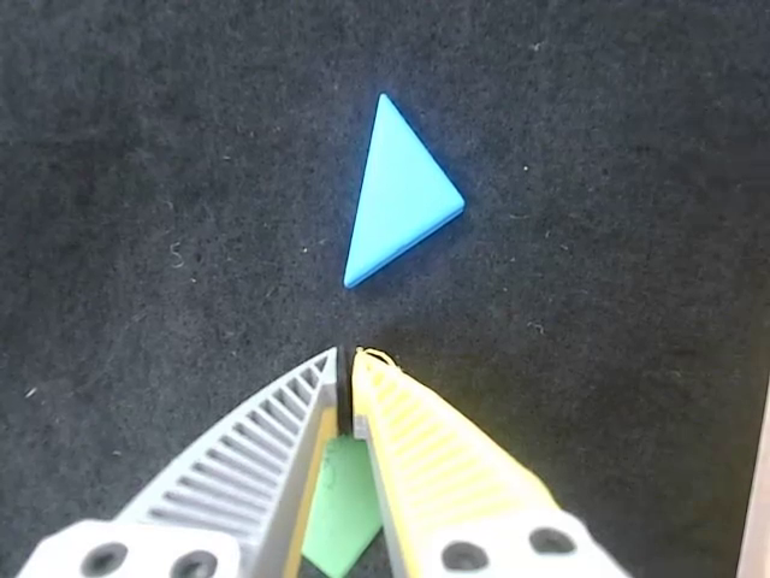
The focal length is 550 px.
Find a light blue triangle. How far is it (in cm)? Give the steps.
Position in the image: (397, 194)
Endpoints: (360, 189), (464, 210)
Size in pixels = sqrt((464 - 360)**2 + (210 - 189)**2) = 106 px
Real size ~ 2.4 cm
Depth = focal length * real size / size in pixels = 550 * 2.4 / 106 = 12.5 cm
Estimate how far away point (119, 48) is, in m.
0.144
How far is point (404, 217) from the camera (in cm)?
12.6
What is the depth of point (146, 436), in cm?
13.6
